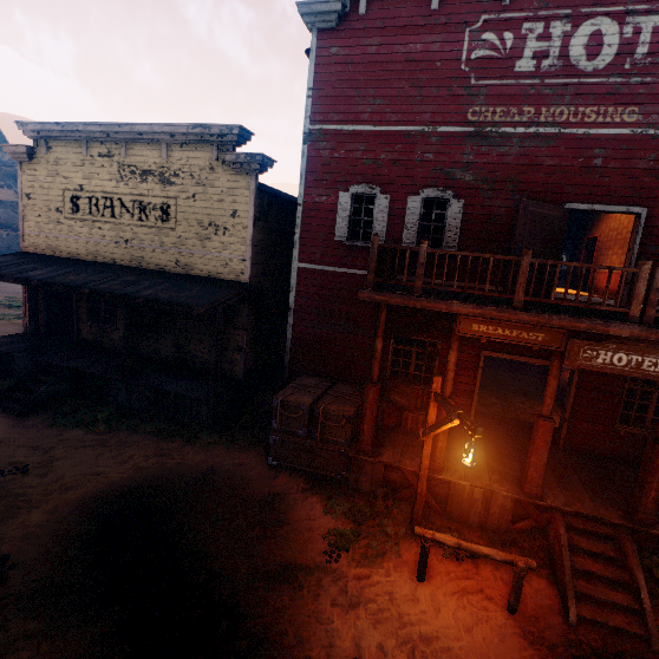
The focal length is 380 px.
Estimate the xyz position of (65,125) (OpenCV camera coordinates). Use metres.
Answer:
(-9.09, -7.06, 13.08)

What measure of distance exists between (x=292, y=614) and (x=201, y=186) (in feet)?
37.6

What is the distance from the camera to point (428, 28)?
944cm

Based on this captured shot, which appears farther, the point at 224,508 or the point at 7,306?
the point at 7,306

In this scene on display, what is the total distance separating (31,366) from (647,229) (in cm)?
1862

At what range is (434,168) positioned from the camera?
9.97 m

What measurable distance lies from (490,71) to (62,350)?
16230 millimetres

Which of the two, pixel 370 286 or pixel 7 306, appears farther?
pixel 7 306

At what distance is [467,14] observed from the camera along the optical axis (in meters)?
9.11

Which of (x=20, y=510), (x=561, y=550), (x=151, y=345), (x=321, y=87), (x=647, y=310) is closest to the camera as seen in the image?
(x=647, y=310)

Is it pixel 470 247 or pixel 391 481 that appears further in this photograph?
pixel 470 247

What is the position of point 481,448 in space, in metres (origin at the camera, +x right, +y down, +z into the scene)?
(3.89, 3.01, 9.66)

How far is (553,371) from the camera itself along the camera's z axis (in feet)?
24.4

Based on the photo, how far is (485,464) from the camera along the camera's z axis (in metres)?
8.90

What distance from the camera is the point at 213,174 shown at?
11964 millimetres

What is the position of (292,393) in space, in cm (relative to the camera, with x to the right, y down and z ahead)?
(-95, 165, 992)

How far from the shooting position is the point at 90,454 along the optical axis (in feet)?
31.8

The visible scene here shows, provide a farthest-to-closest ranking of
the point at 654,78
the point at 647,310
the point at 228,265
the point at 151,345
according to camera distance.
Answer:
the point at 151,345
the point at 228,265
the point at 654,78
the point at 647,310

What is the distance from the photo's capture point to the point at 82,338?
585 inches

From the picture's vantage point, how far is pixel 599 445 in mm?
9829

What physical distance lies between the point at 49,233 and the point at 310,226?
10.5 metres

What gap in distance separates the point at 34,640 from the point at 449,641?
5.79 metres

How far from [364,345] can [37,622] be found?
28.2 feet
